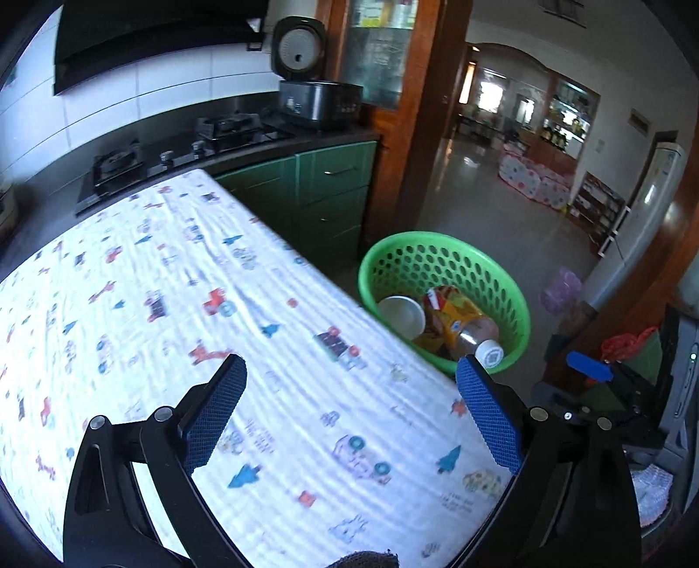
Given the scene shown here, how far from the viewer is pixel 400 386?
0.784ft

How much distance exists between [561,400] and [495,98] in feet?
18.94

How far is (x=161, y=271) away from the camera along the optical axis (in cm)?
29.8

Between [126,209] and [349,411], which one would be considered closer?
[349,411]

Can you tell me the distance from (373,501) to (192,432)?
17.4 cm

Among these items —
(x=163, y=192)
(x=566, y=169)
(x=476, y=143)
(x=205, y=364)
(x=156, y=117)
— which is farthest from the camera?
(x=476, y=143)

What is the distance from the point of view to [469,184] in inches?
110.78

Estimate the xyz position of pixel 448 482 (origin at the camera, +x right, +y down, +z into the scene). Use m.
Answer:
(0.082, 0.171, 0.173)

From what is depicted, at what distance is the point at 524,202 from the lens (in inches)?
110.88

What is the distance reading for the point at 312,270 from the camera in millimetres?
336

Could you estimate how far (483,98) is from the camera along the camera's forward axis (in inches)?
155.31

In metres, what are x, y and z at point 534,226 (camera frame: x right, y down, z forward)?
(1.967, -0.590, 2.374)

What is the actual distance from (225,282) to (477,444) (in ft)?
1.07

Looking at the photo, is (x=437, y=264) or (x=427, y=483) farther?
(x=437, y=264)

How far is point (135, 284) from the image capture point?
0.28 metres

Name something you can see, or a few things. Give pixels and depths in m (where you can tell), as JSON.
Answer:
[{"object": "fridge", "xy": [642, 210]}, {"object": "gas hob", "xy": [226, 129], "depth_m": 0.761}, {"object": "patterned tablecloth", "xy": [196, 284], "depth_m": 0.293}]

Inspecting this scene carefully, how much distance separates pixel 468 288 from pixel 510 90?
538.9 cm

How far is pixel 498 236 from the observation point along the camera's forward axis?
6.711 ft
